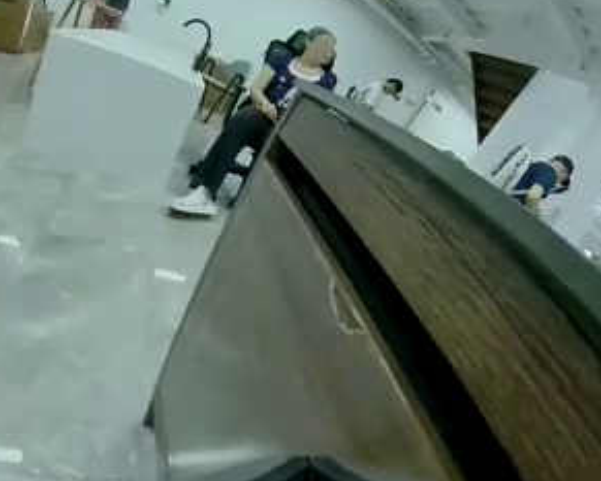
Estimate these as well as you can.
Query: How far away from the viewer does point (540,79) sit, in m?
Result: 2.74 meters
Query: How far away from the viewer does point (71,203) sit, in m?
Result: 1.15 meters
Query: How far away from the viewer does point (257,52) sit, in m?
Result: 4.00 meters
Query: How far away from the viewer does point (599,389) sit, in m?
Result: 0.07 meters
